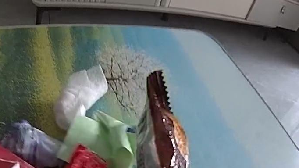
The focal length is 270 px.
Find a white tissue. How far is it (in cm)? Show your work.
Position in the image: (79, 99)
Opposite edges: (66, 83), (91, 107)
Apparent size = sqrt((91 - 66)**2 + (107 - 83)**2) = 35 px
Actual size ~ 3.4 cm
Distance = focal length * actual size / apparent size = 270 * 3.4 / 35 = 26.2 cm
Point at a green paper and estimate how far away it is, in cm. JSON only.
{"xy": [105, 138], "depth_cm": 21.6}
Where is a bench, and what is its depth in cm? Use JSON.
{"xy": [233, 121], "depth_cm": 32.8}
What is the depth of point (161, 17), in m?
1.538
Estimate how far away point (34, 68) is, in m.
0.293
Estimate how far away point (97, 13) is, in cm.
133.8
